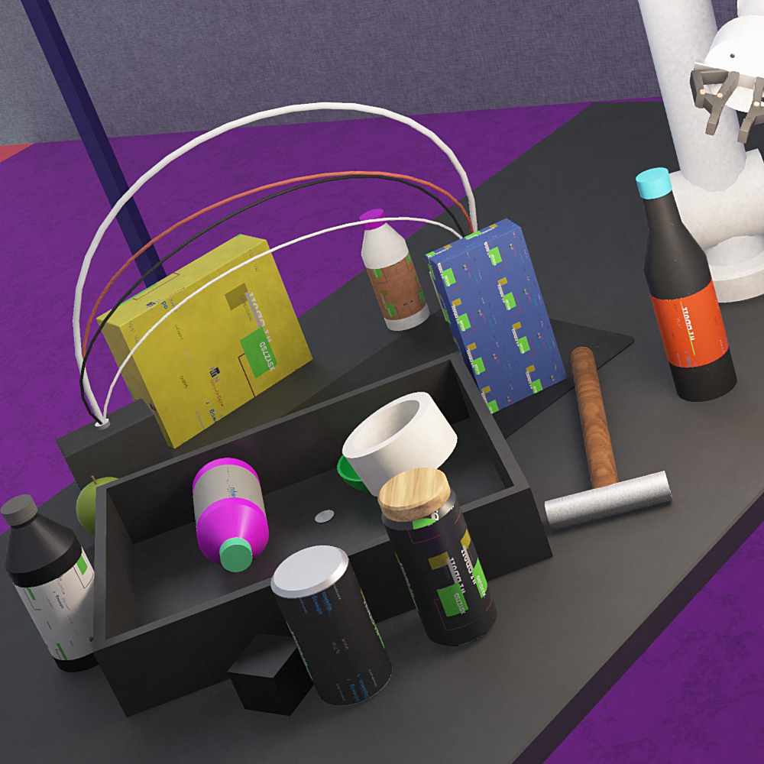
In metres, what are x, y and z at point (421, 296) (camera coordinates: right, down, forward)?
(0.048, -0.103, 1.833)

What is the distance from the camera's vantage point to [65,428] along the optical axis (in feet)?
12.057

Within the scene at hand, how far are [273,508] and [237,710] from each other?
1.013 ft

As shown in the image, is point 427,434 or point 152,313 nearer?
point 427,434

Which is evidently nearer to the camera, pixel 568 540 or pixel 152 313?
pixel 568 540

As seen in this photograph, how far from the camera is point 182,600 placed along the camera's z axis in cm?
146.1

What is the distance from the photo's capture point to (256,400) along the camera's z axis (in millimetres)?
1802

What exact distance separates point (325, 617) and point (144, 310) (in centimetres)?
61.3

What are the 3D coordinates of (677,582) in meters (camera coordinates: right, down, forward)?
(0.243, 0.165, 1.248)

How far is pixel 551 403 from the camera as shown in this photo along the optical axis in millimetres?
1567

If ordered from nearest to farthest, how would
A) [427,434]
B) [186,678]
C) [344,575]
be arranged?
1. [344,575]
2. [186,678]
3. [427,434]

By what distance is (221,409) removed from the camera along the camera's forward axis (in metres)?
1.787

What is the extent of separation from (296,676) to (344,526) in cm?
24.2

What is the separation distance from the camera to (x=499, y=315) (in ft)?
5.081

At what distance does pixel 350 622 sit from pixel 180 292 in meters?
0.627

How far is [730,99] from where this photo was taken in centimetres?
134.8

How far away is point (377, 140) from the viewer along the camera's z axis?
4.833 metres
